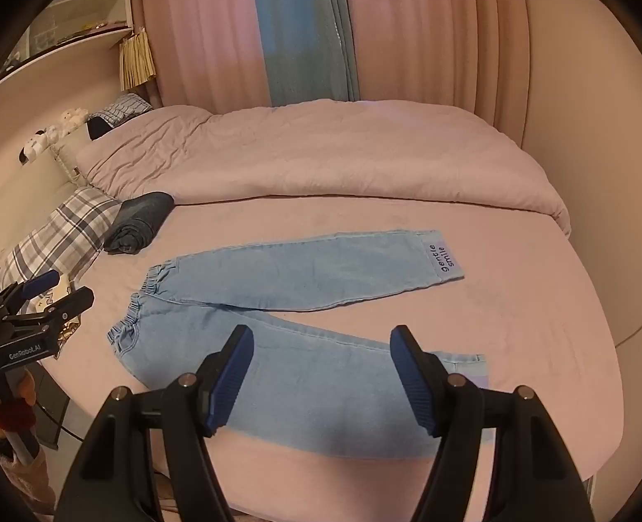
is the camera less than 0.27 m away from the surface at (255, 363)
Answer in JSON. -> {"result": false}
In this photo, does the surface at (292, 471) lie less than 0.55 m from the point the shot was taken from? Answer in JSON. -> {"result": true}
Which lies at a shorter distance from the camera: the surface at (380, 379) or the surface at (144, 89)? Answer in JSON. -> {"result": "surface at (380, 379)"}
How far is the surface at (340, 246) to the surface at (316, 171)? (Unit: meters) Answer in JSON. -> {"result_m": 0.225}
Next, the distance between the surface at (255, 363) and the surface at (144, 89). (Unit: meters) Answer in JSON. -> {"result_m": 1.860}
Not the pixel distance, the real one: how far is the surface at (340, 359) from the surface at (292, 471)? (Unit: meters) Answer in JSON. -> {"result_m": 0.173}
